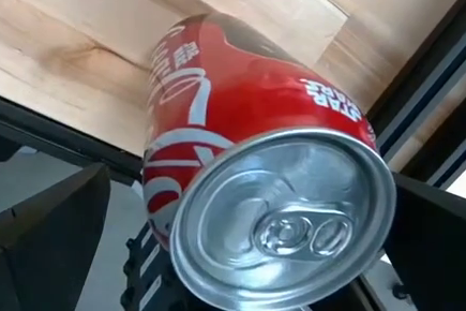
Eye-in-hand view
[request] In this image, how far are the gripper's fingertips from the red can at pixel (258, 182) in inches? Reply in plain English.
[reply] Distance from the fingertips to the red can at pixel (258, 182): 1.4 in.
